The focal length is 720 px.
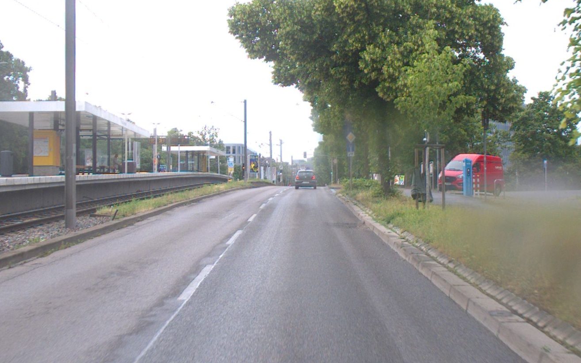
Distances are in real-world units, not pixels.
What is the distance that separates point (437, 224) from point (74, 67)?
31.1 ft

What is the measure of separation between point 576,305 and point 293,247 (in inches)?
294

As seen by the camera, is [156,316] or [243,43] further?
[243,43]

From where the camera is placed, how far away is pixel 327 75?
96.6 ft

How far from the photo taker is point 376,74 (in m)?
25.7

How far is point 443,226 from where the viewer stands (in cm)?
1383

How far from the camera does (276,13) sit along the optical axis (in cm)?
2736

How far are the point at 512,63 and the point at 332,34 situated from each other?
282 inches

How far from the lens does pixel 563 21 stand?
26.9 feet

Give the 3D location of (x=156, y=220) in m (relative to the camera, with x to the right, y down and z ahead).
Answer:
(-3.72, 1.03, 20.00)

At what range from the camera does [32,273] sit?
10491mm

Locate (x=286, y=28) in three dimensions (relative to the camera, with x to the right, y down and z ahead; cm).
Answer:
(-16, -553, 2696)

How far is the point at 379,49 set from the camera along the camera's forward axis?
2551cm

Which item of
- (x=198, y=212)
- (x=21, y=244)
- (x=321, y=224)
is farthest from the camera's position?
(x=198, y=212)

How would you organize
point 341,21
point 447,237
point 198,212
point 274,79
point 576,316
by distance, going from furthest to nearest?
point 274,79, point 341,21, point 198,212, point 447,237, point 576,316

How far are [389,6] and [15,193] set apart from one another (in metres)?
14.7

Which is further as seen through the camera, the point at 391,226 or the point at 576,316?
the point at 391,226

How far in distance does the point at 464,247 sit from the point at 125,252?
6.01m

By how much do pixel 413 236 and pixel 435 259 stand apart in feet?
9.96

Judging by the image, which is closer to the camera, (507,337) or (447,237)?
(507,337)

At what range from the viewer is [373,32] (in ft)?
85.8

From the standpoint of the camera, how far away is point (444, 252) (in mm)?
11292

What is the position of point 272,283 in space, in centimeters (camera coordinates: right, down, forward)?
(-24, 129, 958)
